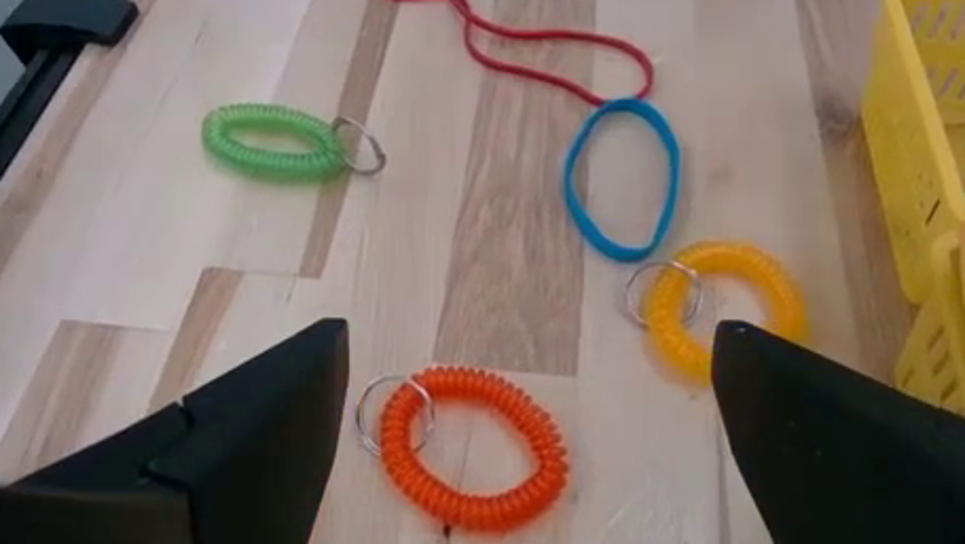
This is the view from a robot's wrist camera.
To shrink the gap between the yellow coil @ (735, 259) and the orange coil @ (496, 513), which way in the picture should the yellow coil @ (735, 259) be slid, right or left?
left

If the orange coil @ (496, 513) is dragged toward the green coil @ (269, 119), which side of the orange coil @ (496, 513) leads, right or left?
left

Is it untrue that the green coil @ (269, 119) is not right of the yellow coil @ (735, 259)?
no

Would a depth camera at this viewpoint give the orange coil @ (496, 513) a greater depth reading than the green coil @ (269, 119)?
no

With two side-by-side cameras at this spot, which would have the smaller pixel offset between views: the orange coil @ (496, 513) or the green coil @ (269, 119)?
the green coil

